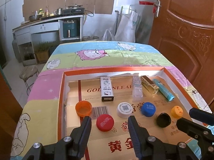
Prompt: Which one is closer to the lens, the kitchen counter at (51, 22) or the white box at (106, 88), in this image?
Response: the white box

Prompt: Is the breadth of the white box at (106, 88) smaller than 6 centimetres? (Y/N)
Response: Y

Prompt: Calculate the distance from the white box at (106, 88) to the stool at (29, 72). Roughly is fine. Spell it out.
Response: one hundred ten centimetres

